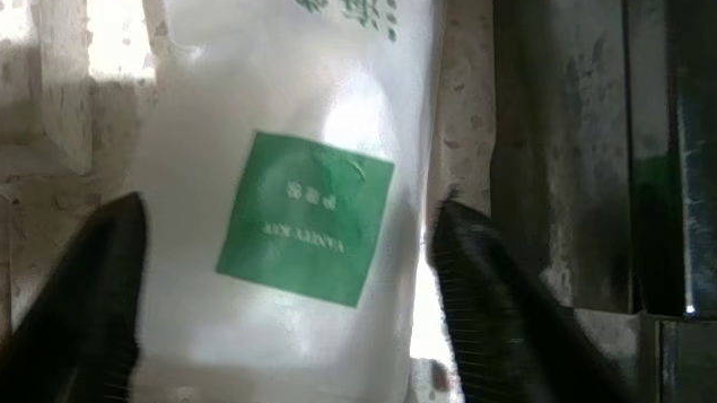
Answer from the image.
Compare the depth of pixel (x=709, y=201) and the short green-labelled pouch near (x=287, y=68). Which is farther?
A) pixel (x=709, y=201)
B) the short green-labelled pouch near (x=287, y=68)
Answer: B
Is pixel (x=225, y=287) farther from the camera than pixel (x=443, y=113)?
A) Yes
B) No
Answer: B
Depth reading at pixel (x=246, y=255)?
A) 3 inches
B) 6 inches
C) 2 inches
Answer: B
